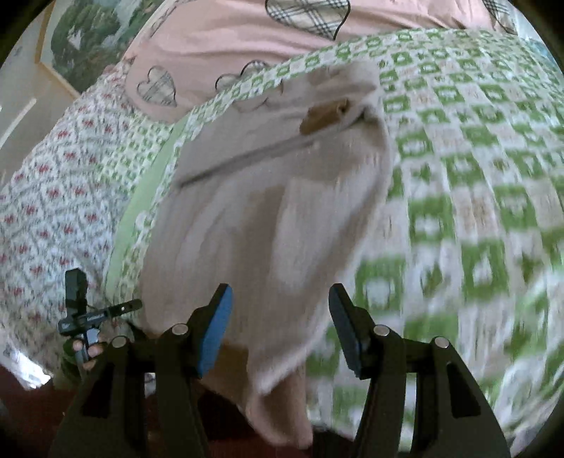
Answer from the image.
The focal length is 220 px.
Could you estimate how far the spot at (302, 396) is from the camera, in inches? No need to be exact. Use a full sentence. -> The distance between the lens and the spot at (302, 396) is 5 inches.
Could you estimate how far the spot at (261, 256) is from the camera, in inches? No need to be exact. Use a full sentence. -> The distance between the lens and the spot at (261, 256) is 9 inches.
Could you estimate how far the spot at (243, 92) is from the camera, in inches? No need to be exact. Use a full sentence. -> The distance between the lens and the spot at (243, 92) is 20 inches.
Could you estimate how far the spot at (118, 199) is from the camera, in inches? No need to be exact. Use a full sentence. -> The distance between the lens and the spot at (118, 199) is 27 inches.
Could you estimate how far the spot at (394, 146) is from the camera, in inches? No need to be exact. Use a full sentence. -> The distance between the lens and the spot at (394, 146) is 8 inches.
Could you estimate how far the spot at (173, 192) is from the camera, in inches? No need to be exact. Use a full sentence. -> The distance between the lens and the spot at (173, 192) is 18 inches.
